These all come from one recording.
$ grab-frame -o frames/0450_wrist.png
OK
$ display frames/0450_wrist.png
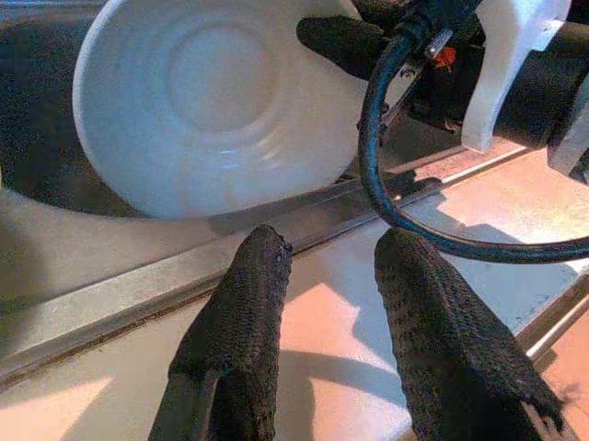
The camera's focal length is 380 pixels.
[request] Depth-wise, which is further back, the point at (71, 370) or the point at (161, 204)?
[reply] the point at (161, 204)
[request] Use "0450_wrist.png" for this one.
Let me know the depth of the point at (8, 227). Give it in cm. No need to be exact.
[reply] around 14 cm
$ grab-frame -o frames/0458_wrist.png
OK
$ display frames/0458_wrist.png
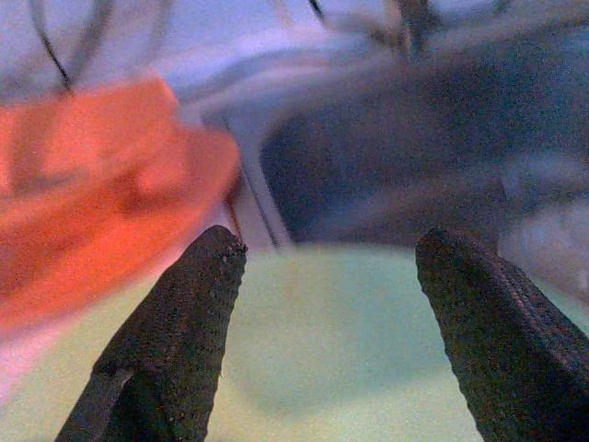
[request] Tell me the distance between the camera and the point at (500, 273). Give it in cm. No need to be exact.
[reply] around 7 cm
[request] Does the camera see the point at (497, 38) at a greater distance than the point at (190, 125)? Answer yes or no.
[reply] yes
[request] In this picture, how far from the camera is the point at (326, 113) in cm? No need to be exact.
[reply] around 40 cm
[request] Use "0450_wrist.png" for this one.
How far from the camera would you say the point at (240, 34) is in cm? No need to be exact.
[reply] around 19 cm
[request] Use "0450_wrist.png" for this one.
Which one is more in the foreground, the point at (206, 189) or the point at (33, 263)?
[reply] the point at (33, 263)
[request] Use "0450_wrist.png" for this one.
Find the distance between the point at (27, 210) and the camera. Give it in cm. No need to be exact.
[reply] around 15 cm
